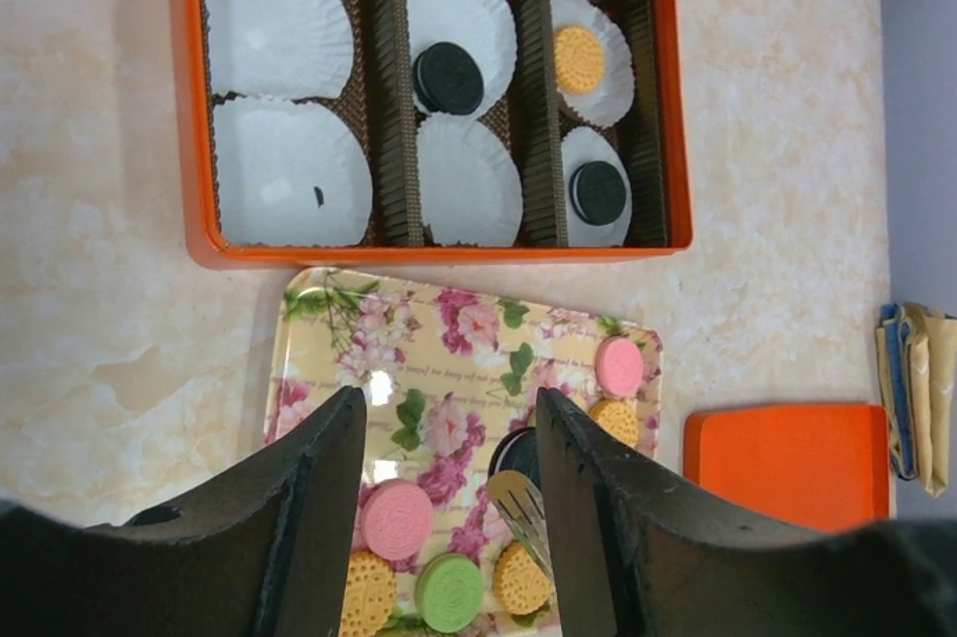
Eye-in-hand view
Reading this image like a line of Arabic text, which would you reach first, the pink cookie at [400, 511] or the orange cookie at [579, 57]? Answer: the orange cookie
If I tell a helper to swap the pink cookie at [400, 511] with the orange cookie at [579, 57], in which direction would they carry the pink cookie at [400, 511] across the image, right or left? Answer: right
